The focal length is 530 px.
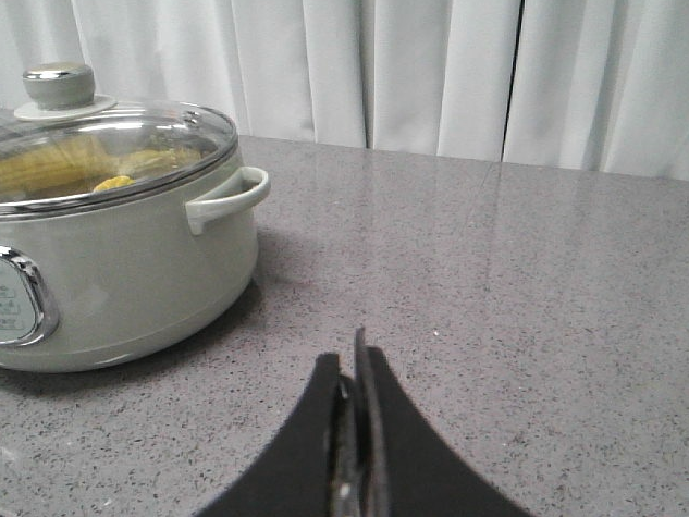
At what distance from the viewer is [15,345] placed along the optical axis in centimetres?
34.6

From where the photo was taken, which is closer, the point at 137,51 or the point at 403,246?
the point at 403,246

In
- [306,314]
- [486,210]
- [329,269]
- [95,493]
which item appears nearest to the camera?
[95,493]

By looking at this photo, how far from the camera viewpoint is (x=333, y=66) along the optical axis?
2.489 feet

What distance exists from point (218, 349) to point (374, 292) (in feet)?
0.473

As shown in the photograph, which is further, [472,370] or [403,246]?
[403,246]

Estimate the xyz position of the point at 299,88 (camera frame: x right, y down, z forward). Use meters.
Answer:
(-0.067, -0.255, 0.801)

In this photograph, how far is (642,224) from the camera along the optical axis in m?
0.574

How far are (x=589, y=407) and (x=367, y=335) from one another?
161 millimetres

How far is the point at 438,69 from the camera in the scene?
72.5cm

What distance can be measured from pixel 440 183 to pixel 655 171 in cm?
27.0

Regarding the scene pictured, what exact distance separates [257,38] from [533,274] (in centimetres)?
53.6

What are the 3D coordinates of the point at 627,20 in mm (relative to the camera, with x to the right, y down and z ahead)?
(328, -277, 623)

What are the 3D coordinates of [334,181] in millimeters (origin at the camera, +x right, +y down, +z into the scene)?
(-13, -101, 697)

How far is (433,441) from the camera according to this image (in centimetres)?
7.9

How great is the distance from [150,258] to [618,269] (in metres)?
0.406

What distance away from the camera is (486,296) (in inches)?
18.30

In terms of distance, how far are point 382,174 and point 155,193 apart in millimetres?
417

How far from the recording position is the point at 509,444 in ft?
1.086

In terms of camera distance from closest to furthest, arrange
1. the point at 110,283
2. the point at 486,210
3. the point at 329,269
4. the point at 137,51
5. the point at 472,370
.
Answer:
the point at 110,283 → the point at 472,370 → the point at 329,269 → the point at 486,210 → the point at 137,51

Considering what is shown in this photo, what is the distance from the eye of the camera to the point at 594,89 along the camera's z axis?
664 millimetres

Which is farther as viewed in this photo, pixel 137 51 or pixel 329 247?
pixel 137 51

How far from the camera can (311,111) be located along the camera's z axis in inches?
32.03
